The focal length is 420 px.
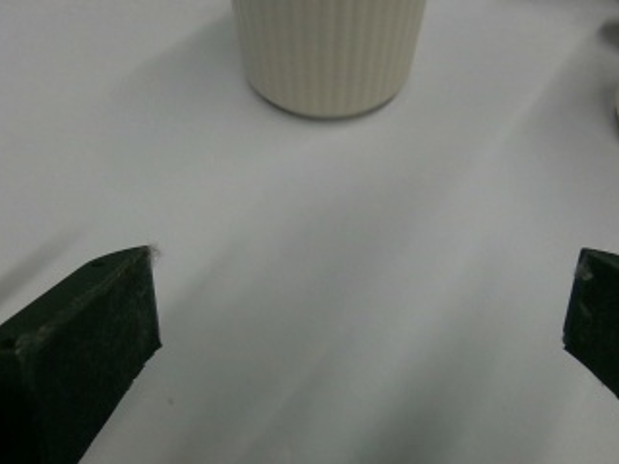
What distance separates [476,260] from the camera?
0.16 meters

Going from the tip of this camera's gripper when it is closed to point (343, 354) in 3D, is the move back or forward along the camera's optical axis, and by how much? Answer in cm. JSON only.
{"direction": "forward", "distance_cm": 3.0}

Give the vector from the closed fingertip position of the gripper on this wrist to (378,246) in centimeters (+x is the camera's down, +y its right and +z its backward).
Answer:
(-0.2, 1.4, -5.2)

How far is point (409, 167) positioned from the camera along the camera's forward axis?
18.6 centimetres

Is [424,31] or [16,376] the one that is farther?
[424,31]

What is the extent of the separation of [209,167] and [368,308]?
9.4cm

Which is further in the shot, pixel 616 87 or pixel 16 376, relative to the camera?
pixel 616 87

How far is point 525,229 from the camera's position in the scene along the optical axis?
0.552ft

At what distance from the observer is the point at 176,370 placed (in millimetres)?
142

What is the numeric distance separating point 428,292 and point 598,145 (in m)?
0.12

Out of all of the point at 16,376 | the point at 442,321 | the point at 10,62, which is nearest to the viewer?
the point at 16,376

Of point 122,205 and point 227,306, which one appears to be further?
point 122,205

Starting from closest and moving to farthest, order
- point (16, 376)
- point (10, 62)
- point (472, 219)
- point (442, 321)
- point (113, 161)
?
point (16, 376) → point (442, 321) → point (472, 219) → point (113, 161) → point (10, 62)

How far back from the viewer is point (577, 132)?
19.6cm

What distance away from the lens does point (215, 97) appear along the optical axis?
213 millimetres

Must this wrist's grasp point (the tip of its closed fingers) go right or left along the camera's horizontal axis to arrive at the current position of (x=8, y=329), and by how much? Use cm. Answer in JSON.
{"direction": "left", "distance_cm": 5.6}

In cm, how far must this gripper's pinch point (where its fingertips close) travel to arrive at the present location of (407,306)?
4.9

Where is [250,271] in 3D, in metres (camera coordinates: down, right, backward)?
(0.015, -0.022, -0.161)

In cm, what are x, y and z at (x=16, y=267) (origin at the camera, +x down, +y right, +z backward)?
(1.4, -11.2, -16.4)

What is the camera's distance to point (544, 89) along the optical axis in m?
0.21

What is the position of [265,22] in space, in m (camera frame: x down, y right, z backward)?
(-0.084, -0.017, -0.169)

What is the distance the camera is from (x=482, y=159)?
0.19 metres

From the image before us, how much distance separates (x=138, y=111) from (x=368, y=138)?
0.11m

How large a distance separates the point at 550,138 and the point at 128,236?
0.19 meters

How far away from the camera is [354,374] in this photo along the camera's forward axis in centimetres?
14.0

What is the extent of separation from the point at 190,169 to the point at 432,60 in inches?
5.56

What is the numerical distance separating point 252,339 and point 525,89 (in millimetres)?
184
